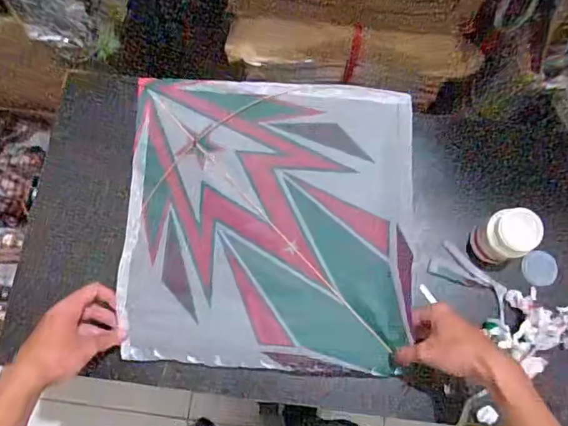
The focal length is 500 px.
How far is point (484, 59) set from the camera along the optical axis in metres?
0.774

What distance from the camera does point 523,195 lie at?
788 millimetres

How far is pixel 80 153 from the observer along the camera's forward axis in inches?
36.94

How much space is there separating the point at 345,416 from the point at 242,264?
22.8cm

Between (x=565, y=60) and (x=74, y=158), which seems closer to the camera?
(x=565, y=60)

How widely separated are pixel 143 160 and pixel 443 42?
0.519 metres

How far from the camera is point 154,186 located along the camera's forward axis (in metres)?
0.576

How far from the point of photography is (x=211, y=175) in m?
0.584

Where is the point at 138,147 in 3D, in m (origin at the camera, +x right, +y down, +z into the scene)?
(-0.168, -0.076, 0.570)

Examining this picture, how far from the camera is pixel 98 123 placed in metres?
0.910

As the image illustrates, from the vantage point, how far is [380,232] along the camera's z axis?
59.8 cm

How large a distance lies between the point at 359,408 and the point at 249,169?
1.057ft

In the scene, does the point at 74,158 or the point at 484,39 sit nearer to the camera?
the point at 484,39

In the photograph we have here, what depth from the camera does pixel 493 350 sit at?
19.64 inches

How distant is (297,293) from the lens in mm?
598

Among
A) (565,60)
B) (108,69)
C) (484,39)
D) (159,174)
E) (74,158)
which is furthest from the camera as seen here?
(74,158)

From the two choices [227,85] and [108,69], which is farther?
[108,69]

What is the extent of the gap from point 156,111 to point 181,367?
304mm

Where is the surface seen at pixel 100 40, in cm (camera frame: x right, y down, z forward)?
(-29.5, -27.8, 79.6)

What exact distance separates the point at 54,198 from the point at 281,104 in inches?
22.99

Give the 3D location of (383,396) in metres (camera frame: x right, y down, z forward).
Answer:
(0.122, 0.225, 0.608)

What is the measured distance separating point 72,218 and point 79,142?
0.147 metres

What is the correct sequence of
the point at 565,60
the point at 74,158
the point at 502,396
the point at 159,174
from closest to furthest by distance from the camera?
the point at 502,396
the point at 159,174
the point at 565,60
the point at 74,158
